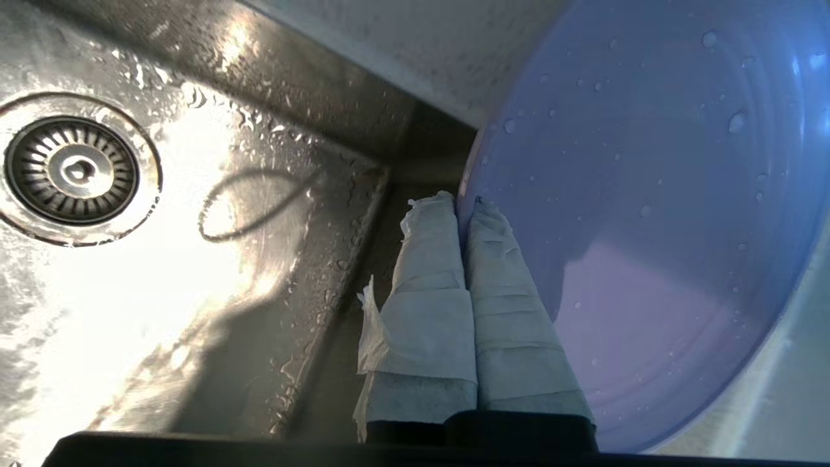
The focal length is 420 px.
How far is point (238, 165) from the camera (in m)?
0.38
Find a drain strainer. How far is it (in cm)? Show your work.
Location: (70, 164)
Edge pixels: (48, 217), (95, 123)
Span in pixels = sqrt((95 - 48)^2 + (217 - 123)^2) = 105 px
Actual span: about 8.4 cm
Distance = focal length * actual span / span in pixels = 420 * 8.4 / 105 = 33.6 cm
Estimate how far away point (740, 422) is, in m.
0.26
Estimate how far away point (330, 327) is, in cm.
42.6
